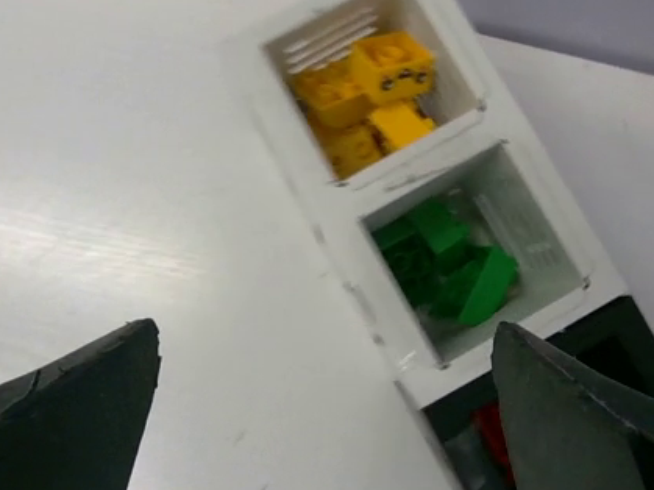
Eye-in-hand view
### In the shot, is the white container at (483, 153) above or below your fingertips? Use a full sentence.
The white container at (483, 153) appears above the fingertips in the shot.

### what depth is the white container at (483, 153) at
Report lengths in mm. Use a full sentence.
In this image, the depth of the white container is roughly 278 millimetres.

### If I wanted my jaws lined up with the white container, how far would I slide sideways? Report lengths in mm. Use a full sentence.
The TCP must translate sideways to align with the white container, by 67 millimetres to the right.

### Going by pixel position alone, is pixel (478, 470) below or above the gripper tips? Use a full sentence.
In the picture, pixel (478, 470) is below the gripper tips.

